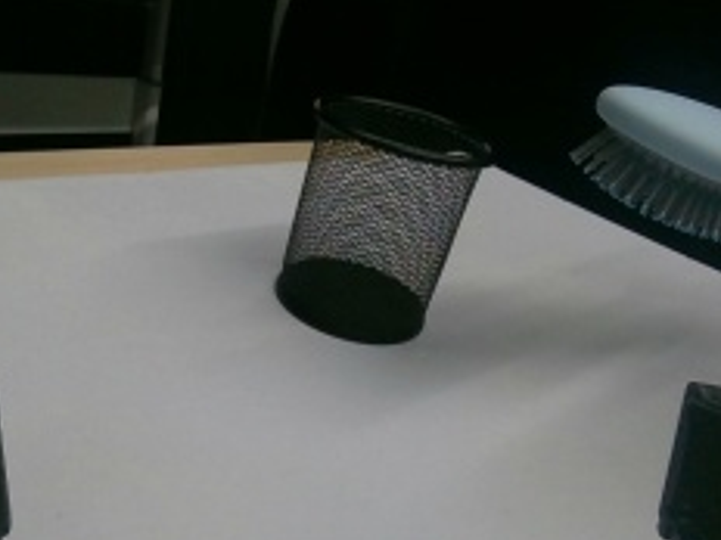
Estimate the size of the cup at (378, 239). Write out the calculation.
Actual size ≈ 12.5 cm
Edge pixels: (355, 341), (409, 108)
Size in the image = √((409 - 355)² + (341 - 108)²) = 239 px
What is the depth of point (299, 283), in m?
0.34
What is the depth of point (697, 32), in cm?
117.0
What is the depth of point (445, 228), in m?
0.32
